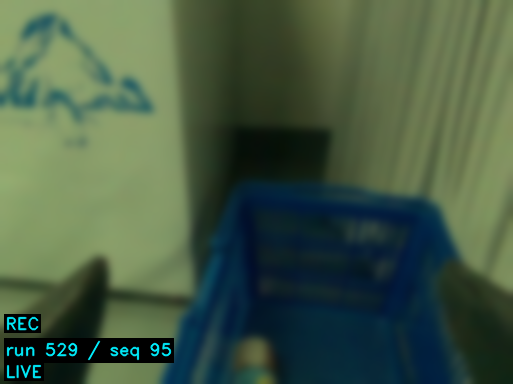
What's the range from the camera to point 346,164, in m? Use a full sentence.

The depth of point 346,164 is 1.024 m.

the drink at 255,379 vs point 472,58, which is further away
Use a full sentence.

Of the drink at 255,379 and point 472,58, the one with the larger depth is the drink at 255,379.

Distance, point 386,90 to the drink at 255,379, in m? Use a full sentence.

The segment joining point 386,90 and the drink at 255,379 has a length of 0.541 m.

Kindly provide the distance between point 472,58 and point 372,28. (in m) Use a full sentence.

From point 472,58 to point 372,28 it is 0.329 m.

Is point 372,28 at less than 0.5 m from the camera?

Nope

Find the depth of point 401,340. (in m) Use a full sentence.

In this image, the depth of point 401,340 is roughly 0.644 m.

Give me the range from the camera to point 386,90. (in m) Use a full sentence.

As far as I can tell, point 386,90 is 0.746 m from the camera.

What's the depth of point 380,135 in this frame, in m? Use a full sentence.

The z-distance from the camera to point 380,135 is 0.788 m.

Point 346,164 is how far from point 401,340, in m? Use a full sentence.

Point 401,340 and point 346,164 sit about 0.486 m from each other.

